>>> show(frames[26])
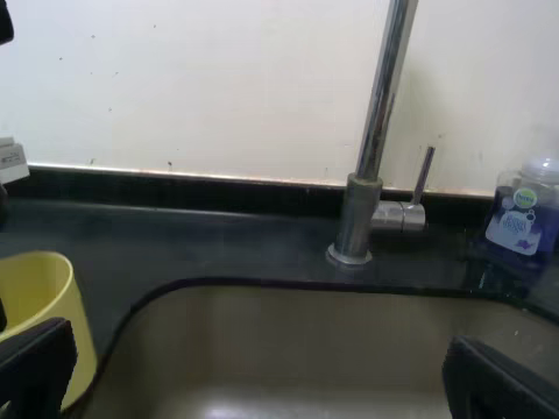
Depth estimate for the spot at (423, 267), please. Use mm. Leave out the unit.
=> 434
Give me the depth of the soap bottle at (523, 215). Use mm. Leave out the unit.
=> 447
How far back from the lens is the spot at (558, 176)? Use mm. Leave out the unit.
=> 439
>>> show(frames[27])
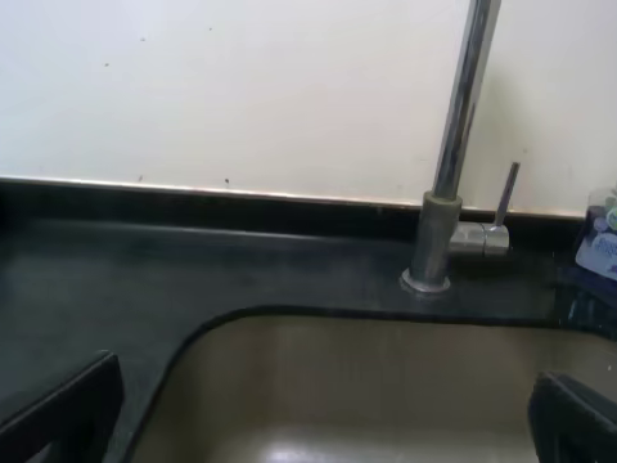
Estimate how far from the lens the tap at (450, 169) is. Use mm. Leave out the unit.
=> 372
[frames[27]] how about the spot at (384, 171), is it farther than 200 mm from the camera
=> yes
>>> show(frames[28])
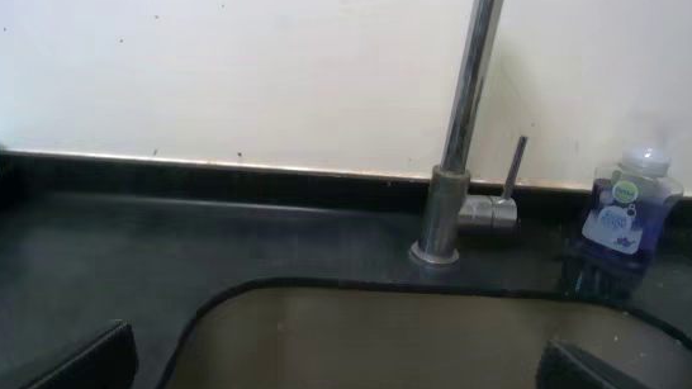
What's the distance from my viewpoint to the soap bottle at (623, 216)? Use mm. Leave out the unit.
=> 440
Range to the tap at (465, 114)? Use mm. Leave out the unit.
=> 369
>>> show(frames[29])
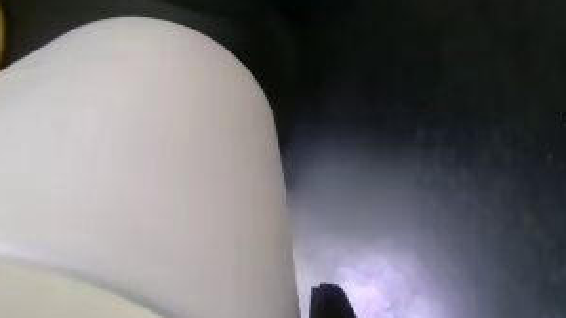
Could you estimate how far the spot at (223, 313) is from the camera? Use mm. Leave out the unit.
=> 65
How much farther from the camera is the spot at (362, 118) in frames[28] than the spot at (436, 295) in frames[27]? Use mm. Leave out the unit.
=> 62
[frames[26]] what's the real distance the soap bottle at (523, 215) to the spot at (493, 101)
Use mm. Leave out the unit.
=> 142
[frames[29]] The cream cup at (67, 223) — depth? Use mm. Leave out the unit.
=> 61
